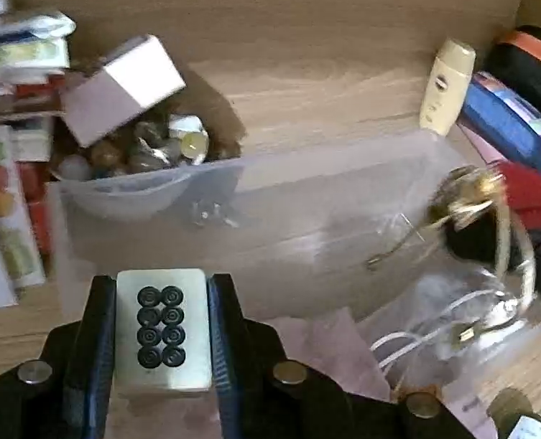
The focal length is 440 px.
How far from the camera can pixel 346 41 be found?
0.364 metres

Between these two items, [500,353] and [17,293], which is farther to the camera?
[17,293]

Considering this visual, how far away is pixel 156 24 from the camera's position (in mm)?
280

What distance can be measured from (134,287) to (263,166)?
145 mm

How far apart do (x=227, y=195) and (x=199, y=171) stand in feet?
0.127

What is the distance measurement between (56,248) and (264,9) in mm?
239

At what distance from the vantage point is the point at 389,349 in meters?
0.180

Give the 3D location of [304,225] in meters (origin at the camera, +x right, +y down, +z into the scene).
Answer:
(0.025, 0.004, 0.313)

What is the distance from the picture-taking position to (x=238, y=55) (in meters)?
0.327

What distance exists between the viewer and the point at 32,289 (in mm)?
237

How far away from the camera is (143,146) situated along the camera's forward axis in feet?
0.808

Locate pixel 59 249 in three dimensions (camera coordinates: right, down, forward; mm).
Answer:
(-86, 14, 169)

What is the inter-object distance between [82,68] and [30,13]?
5.2 cm

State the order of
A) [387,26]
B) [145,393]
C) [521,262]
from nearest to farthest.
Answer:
1. [145,393]
2. [521,262]
3. [387,26]

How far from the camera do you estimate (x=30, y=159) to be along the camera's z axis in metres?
0.196

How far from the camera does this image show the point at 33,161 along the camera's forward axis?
19.8 cm

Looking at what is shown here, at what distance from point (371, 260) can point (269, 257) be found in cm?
7.3

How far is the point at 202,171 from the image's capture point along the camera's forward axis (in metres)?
0.228

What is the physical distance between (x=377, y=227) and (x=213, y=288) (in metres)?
0.233

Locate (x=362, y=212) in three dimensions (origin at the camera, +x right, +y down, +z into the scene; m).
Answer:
(0.070, -0.004, 0.330)

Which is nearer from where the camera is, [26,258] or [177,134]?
[26,258]

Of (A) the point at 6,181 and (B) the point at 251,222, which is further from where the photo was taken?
(B) the point at 251,222

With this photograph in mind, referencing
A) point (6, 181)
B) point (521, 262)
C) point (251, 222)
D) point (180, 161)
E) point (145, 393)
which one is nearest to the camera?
point (145, 393)
